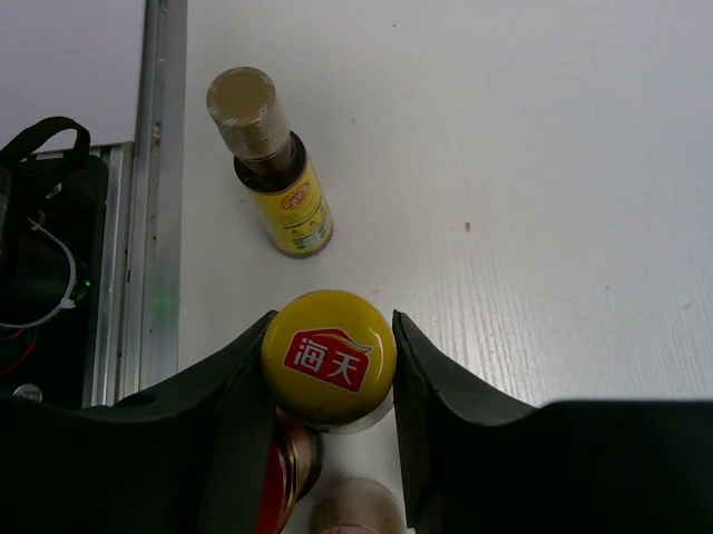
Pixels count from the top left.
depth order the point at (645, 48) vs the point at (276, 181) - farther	The point at (645, 48)
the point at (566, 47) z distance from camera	13.5 inches
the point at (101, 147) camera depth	13.5 inches
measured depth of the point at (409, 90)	13.4 inches
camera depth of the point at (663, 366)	10.9 inches
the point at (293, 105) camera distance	13.5 inches
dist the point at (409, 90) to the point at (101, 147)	9.7 inches
